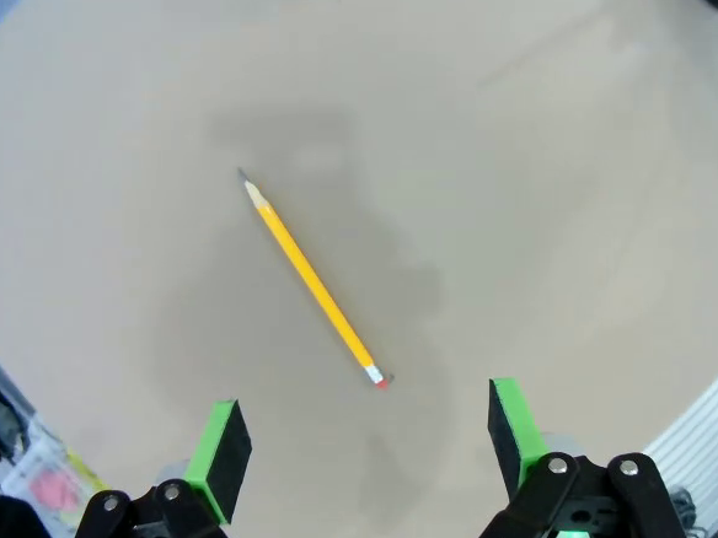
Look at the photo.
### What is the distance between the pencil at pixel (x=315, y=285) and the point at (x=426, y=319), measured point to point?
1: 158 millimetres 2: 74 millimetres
2: 74 millimetres

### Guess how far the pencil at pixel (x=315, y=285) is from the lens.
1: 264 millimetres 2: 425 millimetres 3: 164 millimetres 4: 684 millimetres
1: 264 millimetres

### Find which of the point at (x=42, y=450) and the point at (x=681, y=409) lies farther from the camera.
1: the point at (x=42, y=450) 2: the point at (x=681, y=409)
1: the point at (x=42, y=450)

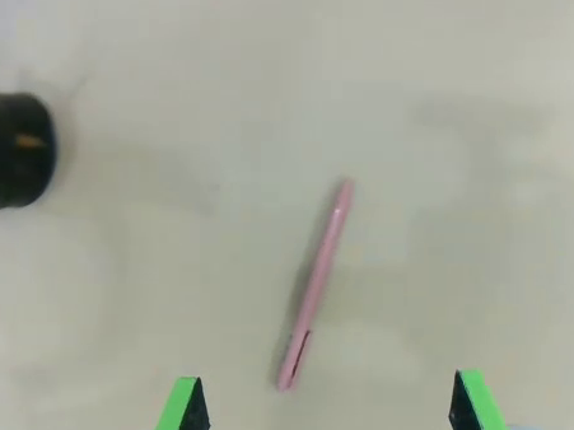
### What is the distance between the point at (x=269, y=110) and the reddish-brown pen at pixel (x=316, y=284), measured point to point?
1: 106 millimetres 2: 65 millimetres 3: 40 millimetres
1: 106 millimetres

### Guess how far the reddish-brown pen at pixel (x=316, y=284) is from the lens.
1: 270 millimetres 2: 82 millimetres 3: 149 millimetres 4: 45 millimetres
1: 270 millimetres

